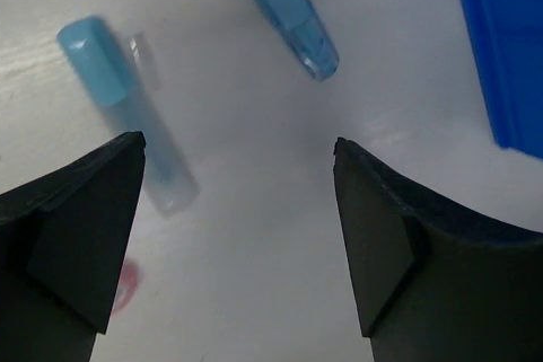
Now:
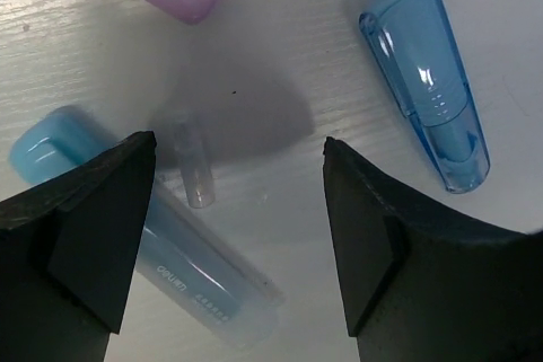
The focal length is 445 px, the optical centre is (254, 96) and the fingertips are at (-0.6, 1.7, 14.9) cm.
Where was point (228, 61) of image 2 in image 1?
out of view
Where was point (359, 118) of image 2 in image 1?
[248, 32]
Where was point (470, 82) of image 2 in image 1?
[311, 2]
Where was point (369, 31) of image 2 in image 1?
out of view
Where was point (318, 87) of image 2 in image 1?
[217, 12]
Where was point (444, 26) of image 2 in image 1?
out of view
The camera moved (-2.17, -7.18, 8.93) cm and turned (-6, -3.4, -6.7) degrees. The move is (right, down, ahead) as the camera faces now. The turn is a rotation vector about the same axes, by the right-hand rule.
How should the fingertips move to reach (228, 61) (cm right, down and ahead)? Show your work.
Match in image 1: out of view, so can't triangulate
Estimated depth: about 14.9 cm
Right of the camera = (x - centre x) * depth / focal length = (228 - 254) * 14.9 / 445 = -0.9 cm
Down from the camera = (y - centre y) * depth / focal length = (61 - 96) * 14.9 / 445 = -1.2 cm
From the fingertips = (right, down, depth) - fingertips = (-0.9, -1.2, 14.9) - (-0.6, 1.7, 14.9) = (-0.3, -2.9, 0.0) cm
Would the fingertips close on that exact spot? no
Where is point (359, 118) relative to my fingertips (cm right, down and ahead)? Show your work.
Match in image 1: (248, 32)
Lens distortion: small
Corrected for the turn = (248, 32) rotated by (6, 3.4, 6.7) degrees = (285, -15)
Disparity in y = -15 - 118 = -133 px
Pixels from centre = -15 - 96 = -111 px
Depth = (focal length * move down - pixels from centre * move ahead) / disparity = (445 * (-7.18) - (-111) * 8.93) / (-133) = (-3195.1 - (-991.23)) / (-133) = -2203.87 / (-133) = 16.6 cm
Right of the camera = (x - centre x) * depth / focal length = (359 - 254) * 16.6 / 445 = 3.9 cm
Down from the camera = (y - centre y) * depth / focal length = (118 - 96) * 16.6 / 445 = 0.8 cm
From the fingertips = (right, down, depth) - fingertips = (3.9, 0.8, 16.6) - (-0.6, 1.7, 14.9) = (4.5, -0.9, 1.7) cm
Would the fingertips close on that exact spot? no
